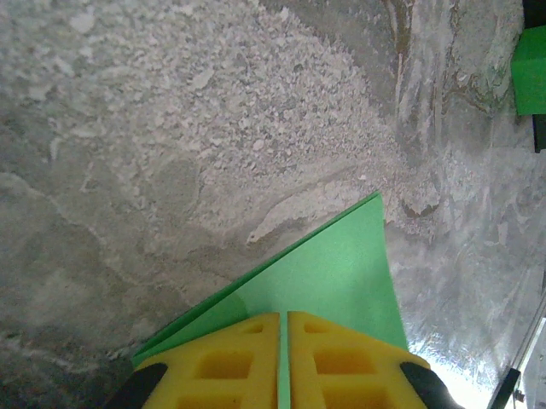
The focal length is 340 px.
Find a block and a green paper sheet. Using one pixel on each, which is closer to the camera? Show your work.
Block: pixel (530, 55), depth ≈ 20.9 cm
Green paper sheet: pixel (330, 276), depth ≈ 11.3 cm
Comparison: 11.3 < 20.9
Closer to the camera: green paper sheet
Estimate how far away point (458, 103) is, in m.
0.165
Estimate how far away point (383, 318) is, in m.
0.145
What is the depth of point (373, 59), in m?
0.111
